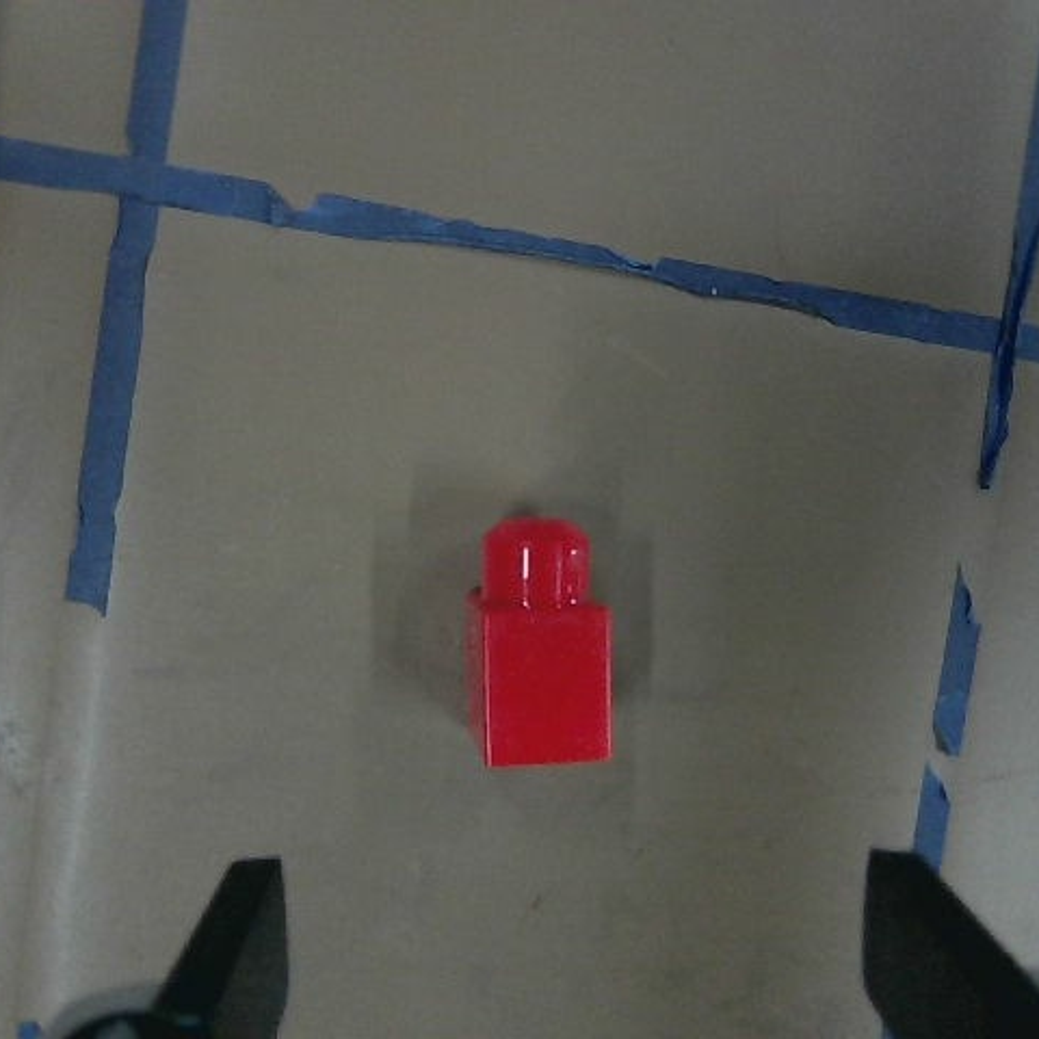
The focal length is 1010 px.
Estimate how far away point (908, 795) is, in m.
0.289
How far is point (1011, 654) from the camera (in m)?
0.291
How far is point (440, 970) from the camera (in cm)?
27.0
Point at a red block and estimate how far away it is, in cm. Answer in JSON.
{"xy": [537, 628], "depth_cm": 23.5}
